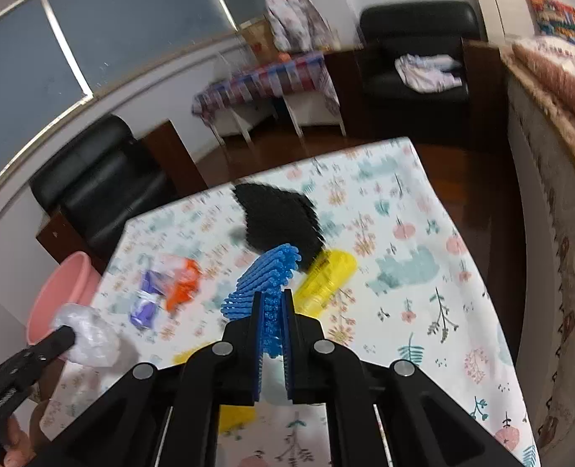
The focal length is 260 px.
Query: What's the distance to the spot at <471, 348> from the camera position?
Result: 0.135 meters.
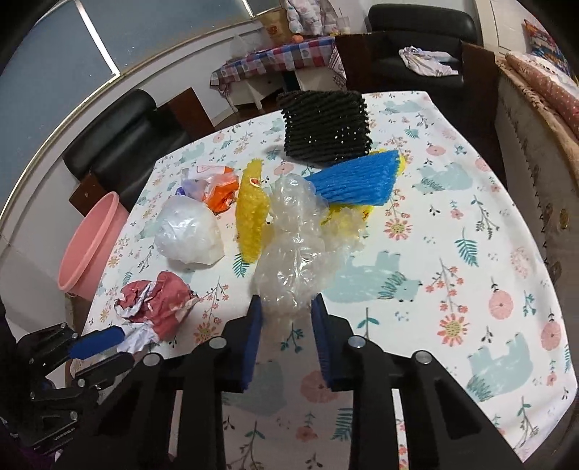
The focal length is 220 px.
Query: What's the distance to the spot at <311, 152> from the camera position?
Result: 0.218 meters.
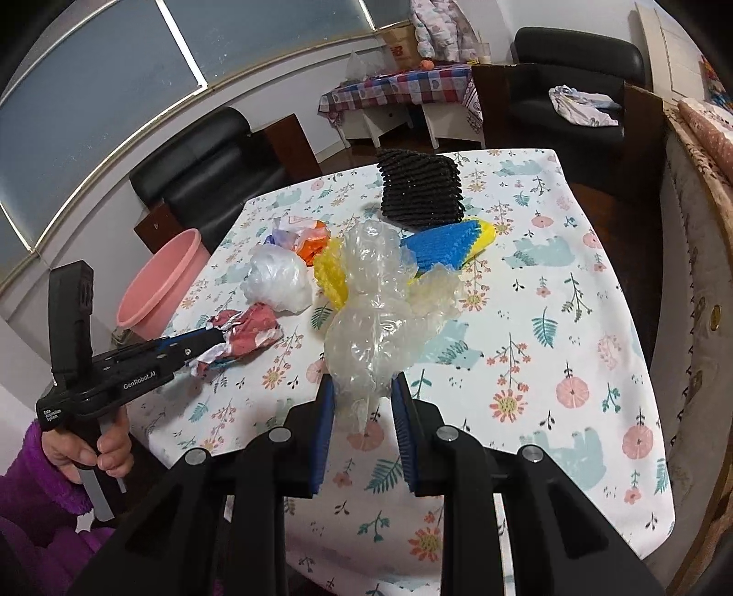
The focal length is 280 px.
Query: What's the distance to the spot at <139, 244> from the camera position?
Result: 1.414 meters.
